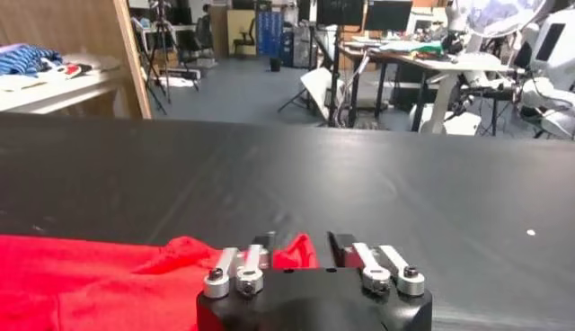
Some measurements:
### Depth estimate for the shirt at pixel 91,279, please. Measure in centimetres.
about 21.1 centimetres

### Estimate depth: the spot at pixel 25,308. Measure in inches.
about 7.6 inches

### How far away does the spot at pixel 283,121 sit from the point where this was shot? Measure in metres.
about 3.056 metres

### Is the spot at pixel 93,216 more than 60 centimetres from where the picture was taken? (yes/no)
no

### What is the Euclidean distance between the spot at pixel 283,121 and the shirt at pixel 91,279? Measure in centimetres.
about 290.5 centimetres

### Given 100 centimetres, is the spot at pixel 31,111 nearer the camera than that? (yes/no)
yes

